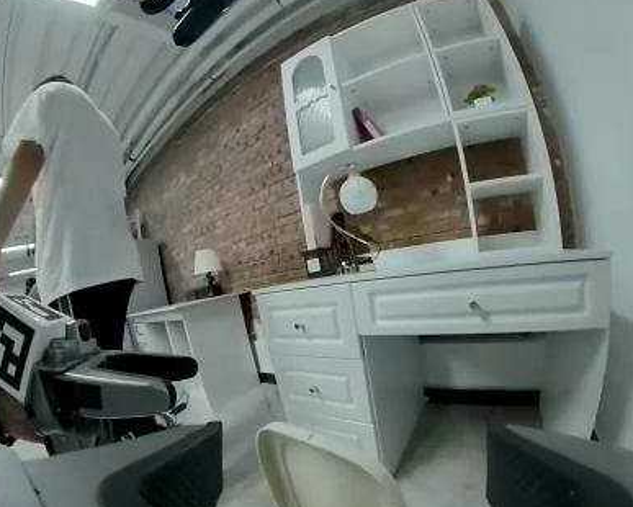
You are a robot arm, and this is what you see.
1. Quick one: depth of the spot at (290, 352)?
The depth is 0.790 m.
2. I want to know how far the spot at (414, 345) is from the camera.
The spot at (414, 345) sits about 1.038 m away.
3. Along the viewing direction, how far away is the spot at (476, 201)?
Approximately 0.998 m.
